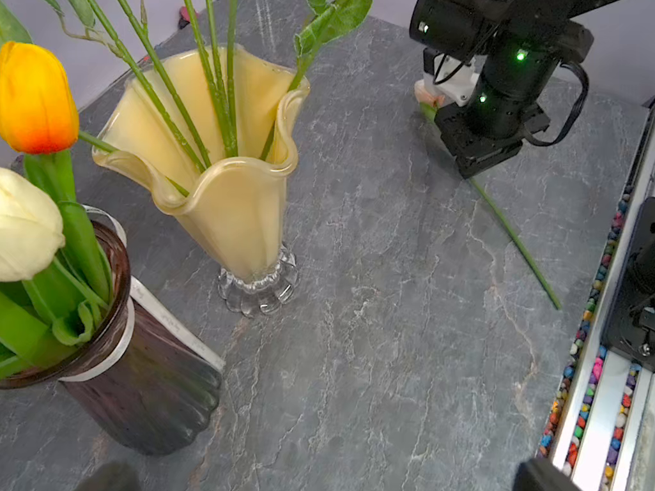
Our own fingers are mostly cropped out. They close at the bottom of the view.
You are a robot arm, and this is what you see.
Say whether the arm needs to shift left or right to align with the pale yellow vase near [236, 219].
left
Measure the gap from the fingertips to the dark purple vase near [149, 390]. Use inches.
Close to 9.9 inches.
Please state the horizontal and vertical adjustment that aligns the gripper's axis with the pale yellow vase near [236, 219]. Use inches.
The alignment correction needed for the pale yellow vase near [236, 219] in the gripper's frame is 2.3 inches to the left and 1.7 inches down.
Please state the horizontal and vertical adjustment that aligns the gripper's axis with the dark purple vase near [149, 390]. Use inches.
It's 4.8 inches to the left and 5.7 inches down in the gripper's frame.
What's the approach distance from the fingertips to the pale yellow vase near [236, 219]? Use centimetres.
22.2 centimetres ahead.
